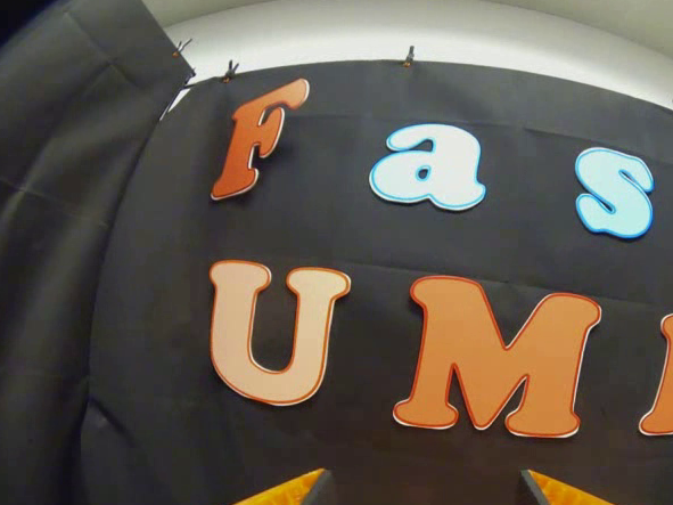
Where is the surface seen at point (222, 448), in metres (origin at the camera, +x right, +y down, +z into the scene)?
(-0.258, 0.423, 0.617)

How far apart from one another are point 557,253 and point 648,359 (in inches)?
11.77

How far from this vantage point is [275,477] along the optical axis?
0.578 meters

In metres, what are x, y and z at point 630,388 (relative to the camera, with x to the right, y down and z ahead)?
(0.521, 0.261, 0.452)

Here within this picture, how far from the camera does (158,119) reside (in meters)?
0.981

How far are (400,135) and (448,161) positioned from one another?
5.20 inches

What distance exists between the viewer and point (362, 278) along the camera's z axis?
650 mm

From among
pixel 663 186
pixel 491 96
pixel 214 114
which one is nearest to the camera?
pixel 663 186

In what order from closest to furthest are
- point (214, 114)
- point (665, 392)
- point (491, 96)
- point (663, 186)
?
point (665, 392)
point (663, 186)
point (491, 96)
point (214, 114)

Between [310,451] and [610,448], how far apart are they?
0.572 m

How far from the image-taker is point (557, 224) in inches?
23.92

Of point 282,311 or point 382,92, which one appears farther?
point 382,92

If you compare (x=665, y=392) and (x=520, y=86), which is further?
(x=520, y=86)

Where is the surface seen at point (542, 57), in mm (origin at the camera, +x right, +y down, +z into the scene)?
(550, -721, 840)

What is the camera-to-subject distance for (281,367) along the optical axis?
63.0cm

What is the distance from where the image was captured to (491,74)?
31.30 inches

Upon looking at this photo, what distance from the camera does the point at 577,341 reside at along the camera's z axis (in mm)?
516

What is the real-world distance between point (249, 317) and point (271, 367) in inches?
4.52

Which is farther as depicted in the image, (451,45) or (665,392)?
(451,45)

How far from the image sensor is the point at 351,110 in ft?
2.706

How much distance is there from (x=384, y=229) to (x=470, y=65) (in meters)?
0.602

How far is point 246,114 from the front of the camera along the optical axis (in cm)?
89.8

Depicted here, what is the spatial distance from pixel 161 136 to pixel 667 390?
1.425 m
